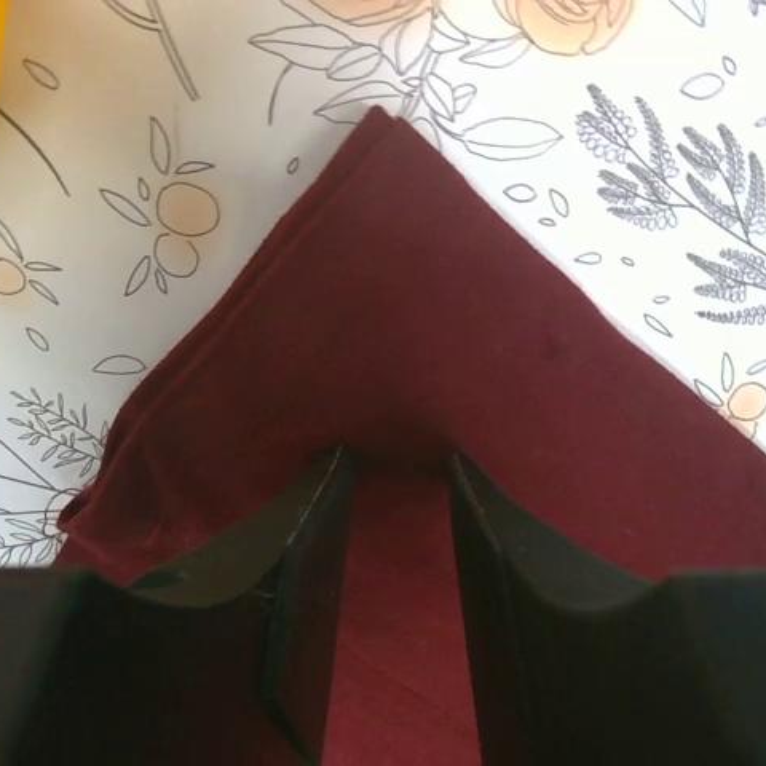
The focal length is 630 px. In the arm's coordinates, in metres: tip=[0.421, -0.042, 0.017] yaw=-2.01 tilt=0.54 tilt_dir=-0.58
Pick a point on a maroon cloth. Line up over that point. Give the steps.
Maroon cloth: at (393, 326)
Spot straight below the gripper: (395, 464)
Error right in the image ≈ -0.001 m
Error up in the image ≈ 0.034 m
Image right, in the arm's axes = (cos(yaw), sin(yaw)) = (cos(-2.01), sin(-2.01)) = (-0.425, -0.905)
Image up, in the arm's axes = (-sin(yaw), cos(yaw)) = (0.905, -0.425)
Move = error right × image right + error up × image up = -0.001 × (-0.425, -0.905) + 0.034 × (0.905, -0.425) = (0.031, -0.014) m
New position = tip + move = (0.421, -0.042) + (0.031, -0.014) = (0.452, -0.056) m
Distance to move = √(0.031² + (-0.014)²) = 0.034 m
Lined up to begin with (within 0.02 m)? 0.034 ≥ 0.02, so no
